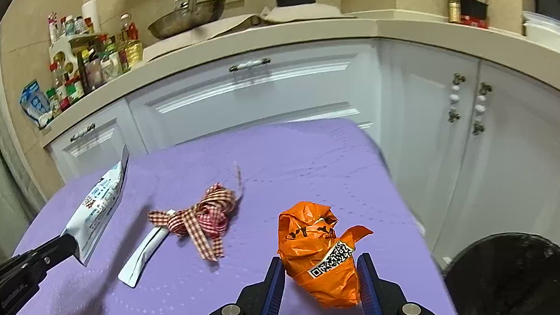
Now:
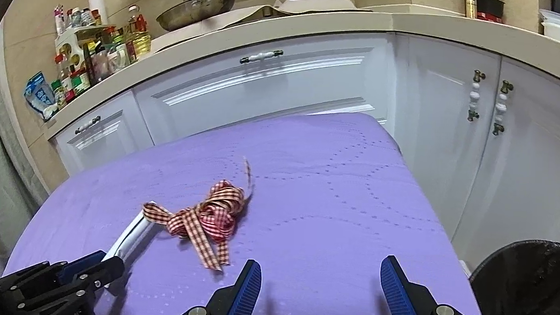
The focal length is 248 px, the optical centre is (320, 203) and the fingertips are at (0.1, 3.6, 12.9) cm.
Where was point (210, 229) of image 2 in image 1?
[206, 226]
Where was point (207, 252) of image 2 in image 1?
[204, 246]
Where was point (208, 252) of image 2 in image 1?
[205, 245]
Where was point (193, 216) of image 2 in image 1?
[191, 214]
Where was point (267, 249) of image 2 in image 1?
[256, 243]
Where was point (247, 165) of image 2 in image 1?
[237, 170]
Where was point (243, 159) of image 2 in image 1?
[233, 164]
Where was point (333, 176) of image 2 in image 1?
[315, 177]
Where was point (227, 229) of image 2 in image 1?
[221, 226]
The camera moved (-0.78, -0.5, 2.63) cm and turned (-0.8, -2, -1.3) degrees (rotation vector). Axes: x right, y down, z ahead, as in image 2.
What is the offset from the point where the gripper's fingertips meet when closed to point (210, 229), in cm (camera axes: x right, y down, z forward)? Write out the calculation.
Same point in image 1: (206, 226)
Lens distortion: small
Without the rotation = (206, 226) rotated by (0.8, 2, 1.3) degrees = (216, 220)
Disparity in y = 220 - 229 = -9 px, too small to triangulate
Depth: about 17.6 cm
Right of the camera: about -8.4 cm
Down from the camera: about 2.0 cm
Offset = (right, down, depth) - fingertips = (-8.4, 2.0, 17.6) - (0.1, 3.6, 12.9) = (-8.5, -1.6, 4.7) cm
Between the fingers? no
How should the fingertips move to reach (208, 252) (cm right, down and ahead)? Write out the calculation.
Same point in image 1: (205, 245)
Lens distortion: small
Without the rotation = (205, 245) rotated by (0.8, 2, 1.3) degrees = (215, 238)
Disparity in y = 238 - 252 = -14 px
Pixels from centre = 238 - 203 = 35 px
Depth = (focal length * move down - pixels from centre * move ahead) / disparity = (248 * (-0.5) - 35 * 2.63) / (-14) = (-124 - 92.05) / (-14) = -216.05 / (-14) = 15.4 cm
Right of the camera: about -7.6 cm
Down from the camera: about 3.3 cm
Offset = (right, down, depth) - fingertips = (-7.6, 3.3, 15.4) - (0.1, 3.6, 12.9) = (-7.7, -0.3, 2.5) cm
Between the fingers? no
